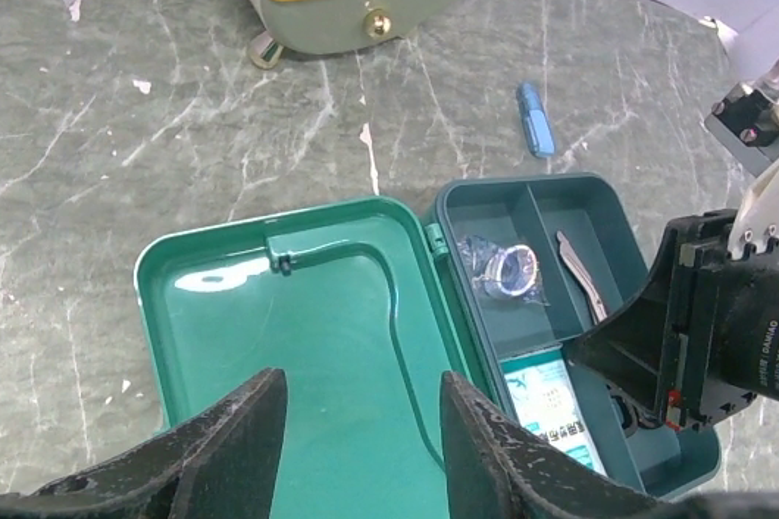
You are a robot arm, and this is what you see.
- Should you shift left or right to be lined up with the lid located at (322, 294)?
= left
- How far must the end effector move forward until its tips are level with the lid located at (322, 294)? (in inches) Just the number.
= 5.5
